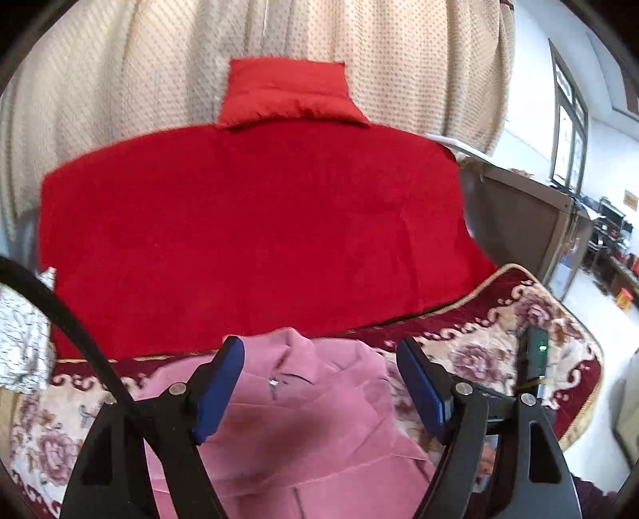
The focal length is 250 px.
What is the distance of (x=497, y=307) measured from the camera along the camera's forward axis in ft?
1.876

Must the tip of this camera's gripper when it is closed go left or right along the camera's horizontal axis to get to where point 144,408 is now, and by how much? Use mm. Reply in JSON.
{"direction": "left", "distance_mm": 57}

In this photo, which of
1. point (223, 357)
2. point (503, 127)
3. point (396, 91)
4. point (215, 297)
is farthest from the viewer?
point (503, 127)

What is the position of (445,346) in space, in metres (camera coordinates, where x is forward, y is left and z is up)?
(0.487, -0.289, -0.162)

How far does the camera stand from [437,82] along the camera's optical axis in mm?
693

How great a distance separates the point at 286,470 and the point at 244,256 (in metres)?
0.414

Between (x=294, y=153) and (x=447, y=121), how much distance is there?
2.685 ft

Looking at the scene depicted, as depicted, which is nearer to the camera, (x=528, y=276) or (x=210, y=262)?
(x=210, y=262)

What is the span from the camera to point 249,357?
16.52 inches

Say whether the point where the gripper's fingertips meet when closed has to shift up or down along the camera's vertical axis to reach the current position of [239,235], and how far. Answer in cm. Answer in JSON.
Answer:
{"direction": "up", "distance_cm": 12.1}

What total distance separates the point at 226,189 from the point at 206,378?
0.510 meters

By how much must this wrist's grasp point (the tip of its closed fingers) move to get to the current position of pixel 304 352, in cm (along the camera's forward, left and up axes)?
(29.6, 2.5, -10.5)

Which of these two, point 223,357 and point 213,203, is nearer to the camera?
point 223,357

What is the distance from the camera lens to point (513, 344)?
48.6 centimetres

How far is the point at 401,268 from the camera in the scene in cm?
58.9

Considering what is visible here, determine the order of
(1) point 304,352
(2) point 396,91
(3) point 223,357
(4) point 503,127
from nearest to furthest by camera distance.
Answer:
(3) point 223,357
(1) point 304,352
(2) point 396,91
(4) point 503,127

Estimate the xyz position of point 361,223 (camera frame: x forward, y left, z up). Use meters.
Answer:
(0.579, -0.105, 0.124)

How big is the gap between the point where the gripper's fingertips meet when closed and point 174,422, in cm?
8.8

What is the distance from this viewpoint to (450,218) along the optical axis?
2.257 ft

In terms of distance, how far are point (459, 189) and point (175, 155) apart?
0.886 metres

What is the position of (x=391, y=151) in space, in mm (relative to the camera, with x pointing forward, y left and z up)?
(606, -206, 348)

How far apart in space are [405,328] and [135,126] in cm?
99.7

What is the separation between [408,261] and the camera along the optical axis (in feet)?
1.958

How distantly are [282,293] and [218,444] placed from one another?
334 mm

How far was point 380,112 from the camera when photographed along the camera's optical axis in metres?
0.775

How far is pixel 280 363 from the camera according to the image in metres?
0.401

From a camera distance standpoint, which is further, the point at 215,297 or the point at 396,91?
the point at 396,91
